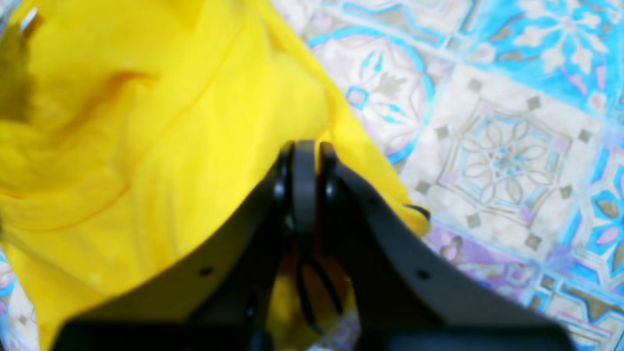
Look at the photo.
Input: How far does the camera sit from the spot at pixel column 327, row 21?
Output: ~15.0 cm.
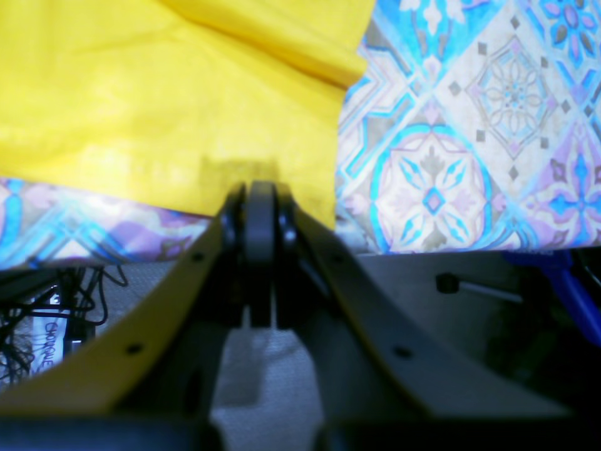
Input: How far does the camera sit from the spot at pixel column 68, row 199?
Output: ~13.2 cm.
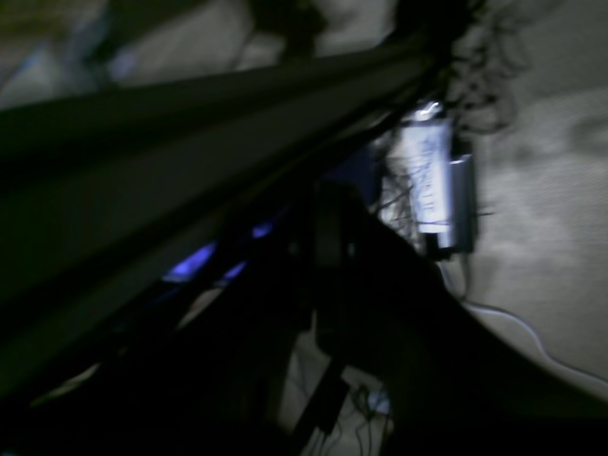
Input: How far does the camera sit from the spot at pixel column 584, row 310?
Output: ~61.1 cm.
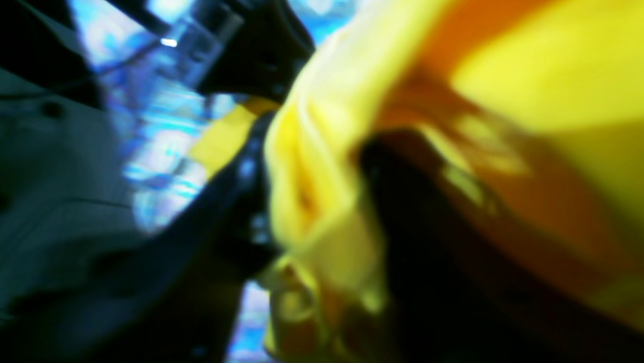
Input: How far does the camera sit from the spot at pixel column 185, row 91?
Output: ~25.6 cm.
